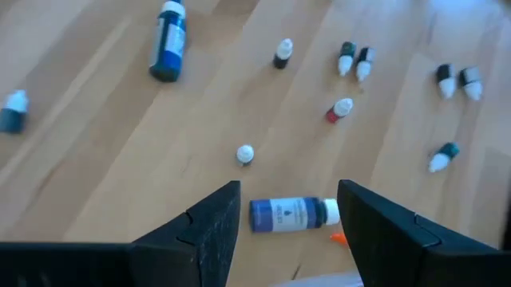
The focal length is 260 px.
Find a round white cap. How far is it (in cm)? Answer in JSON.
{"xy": [330, 202], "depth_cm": 28.3}
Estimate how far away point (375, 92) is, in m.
0.35
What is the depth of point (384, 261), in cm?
7.0
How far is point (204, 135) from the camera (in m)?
0.31
